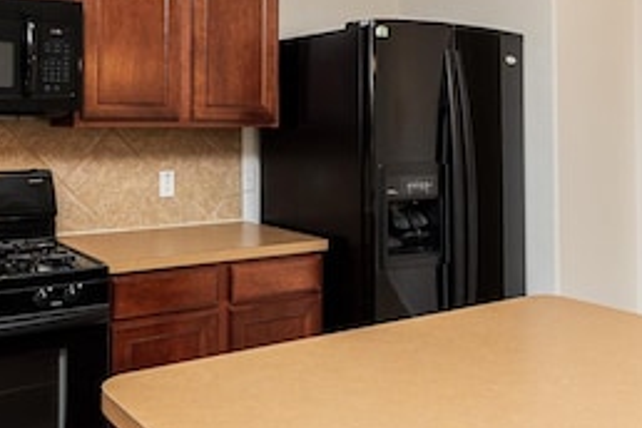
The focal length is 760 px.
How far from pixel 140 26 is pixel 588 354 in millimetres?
1835

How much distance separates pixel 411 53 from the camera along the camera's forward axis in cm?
290

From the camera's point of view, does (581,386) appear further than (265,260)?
No

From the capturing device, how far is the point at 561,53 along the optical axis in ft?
10.7

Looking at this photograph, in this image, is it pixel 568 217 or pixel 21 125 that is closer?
pixel 21 125

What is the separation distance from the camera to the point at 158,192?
10.5 ft

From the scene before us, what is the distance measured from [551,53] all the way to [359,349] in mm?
2045

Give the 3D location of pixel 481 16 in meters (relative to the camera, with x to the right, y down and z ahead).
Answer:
(0.72, -0.91, 3.52)

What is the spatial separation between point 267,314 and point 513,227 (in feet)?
3.68

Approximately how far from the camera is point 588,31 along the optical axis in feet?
11.1

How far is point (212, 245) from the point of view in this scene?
2849 mm

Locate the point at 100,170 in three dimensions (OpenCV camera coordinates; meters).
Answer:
(-0.90, -0.18, 3.02)

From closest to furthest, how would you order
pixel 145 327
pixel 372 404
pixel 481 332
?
pixel 372 404 < pixel 481 332 < pixel 145 327

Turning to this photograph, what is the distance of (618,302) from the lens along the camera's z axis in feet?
11.9

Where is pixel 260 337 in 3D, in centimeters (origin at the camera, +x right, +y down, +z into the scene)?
(-24, 44, 288)

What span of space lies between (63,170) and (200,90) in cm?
63

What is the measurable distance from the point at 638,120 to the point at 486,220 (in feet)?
3.24

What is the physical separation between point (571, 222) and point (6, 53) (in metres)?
2.36

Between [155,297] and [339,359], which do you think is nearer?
[339,359]

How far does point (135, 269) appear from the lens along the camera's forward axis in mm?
2504

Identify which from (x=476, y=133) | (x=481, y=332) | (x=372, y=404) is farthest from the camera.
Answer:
(x=476, y=133)

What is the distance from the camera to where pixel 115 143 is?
306 centimetres

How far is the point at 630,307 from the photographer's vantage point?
3.68 meters
